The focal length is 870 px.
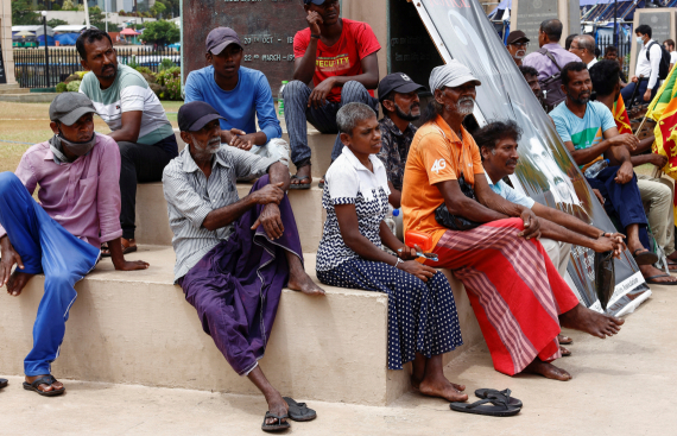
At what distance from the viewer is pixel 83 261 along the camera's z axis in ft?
15.0

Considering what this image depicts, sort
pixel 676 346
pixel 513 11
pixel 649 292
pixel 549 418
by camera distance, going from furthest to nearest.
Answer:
1. pixel 513 11
2. pixel 649 292
3. pixel 676 346
4. pixel 549 418

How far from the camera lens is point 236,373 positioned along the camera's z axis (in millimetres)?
4293

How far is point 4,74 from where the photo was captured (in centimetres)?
2949

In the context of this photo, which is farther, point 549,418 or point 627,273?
point 627,273

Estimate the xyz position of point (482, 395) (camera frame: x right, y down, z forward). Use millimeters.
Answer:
(701, 860, 4223)

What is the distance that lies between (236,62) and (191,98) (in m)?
0.38

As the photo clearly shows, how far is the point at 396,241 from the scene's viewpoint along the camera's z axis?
14.9 feet

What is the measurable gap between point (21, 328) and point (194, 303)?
112 centimetres

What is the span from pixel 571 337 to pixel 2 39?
98.6 ft

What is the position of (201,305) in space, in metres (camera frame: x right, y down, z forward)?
(-0.65, 0.42, 4.14)

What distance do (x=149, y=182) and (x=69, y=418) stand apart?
2.23 meters

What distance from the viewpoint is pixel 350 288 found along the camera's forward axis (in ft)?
14.1

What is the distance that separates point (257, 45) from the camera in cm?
698

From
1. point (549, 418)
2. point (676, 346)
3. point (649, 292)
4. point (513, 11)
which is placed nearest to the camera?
point (549, 418)

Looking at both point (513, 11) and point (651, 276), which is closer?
point (651, 276)

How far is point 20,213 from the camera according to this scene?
447 cm

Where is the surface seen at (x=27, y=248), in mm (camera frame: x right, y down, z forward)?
(-1629, 162, 4544)

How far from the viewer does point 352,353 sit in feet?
13.8

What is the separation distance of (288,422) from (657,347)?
2.46 metres

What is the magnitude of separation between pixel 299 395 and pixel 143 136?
2.42 m

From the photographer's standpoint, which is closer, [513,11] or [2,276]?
[2,276]

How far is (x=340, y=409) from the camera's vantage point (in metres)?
4.16
